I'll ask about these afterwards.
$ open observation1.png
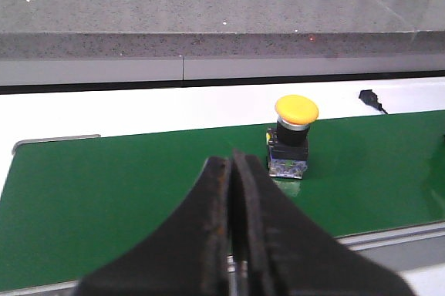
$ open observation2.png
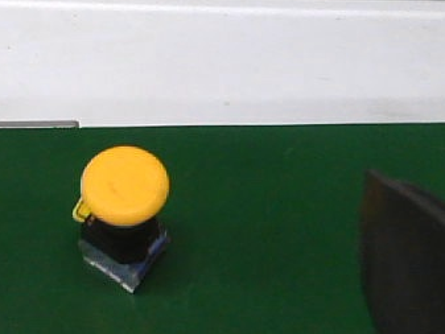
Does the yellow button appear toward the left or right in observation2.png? left
